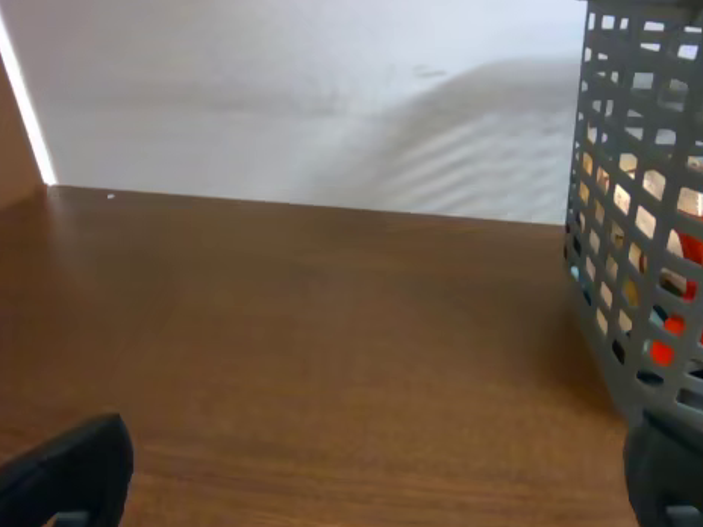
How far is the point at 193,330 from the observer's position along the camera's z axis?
0.419m

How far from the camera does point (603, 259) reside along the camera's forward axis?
325 mm

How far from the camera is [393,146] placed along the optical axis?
0.599 m

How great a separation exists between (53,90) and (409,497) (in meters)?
0.672

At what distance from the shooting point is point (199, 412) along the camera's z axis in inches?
13.30

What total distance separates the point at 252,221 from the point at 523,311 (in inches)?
13.39

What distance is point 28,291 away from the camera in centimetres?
47.8

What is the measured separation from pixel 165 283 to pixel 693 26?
1.480 feet

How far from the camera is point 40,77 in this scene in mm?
660

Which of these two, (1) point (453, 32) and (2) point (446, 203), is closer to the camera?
(1) point (453, 32)

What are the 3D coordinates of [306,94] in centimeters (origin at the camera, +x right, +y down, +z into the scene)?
(-5.2, -20.1, 59.2)

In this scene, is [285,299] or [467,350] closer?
[467,350]

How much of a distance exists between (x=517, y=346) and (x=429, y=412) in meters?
0.106

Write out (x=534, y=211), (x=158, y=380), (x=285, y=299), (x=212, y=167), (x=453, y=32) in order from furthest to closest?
1. (x=212, y=167)
2. (x=534, y=211)
3. (x=453, y=32)
4. (x=285, y=299)
5. (x=158, y=380)

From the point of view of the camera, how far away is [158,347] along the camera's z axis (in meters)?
0.400

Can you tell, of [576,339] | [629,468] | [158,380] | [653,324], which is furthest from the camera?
[576,339]

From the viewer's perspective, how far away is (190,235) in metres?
0.578

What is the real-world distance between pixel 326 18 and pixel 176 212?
0.970ft

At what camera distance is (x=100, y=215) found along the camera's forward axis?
63.2cm

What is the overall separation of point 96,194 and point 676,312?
2.284 feet

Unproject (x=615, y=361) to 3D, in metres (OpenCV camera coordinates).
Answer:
(0.179, 0.066, 0.319)

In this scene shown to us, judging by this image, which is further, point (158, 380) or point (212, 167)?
point (212, 167)

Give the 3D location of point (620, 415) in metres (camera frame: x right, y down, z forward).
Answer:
(0.185, 0.105, 0.323)
